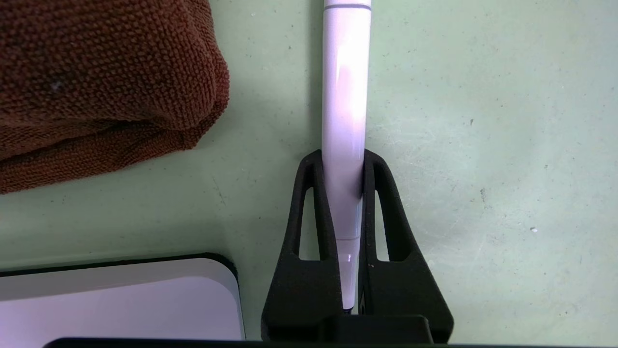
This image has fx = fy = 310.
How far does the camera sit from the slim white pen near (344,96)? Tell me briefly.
Measured from the camera, the slim white pen near (344,96) is 9.5 cm away.
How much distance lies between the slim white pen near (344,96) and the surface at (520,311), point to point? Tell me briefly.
Between the slim white pen near (344,96) and the surface at (520,311), the distance is 12.9 cm.
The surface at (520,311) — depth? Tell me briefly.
In this image, the depth of the surface at (520,311) is roughly 14.1 cm.
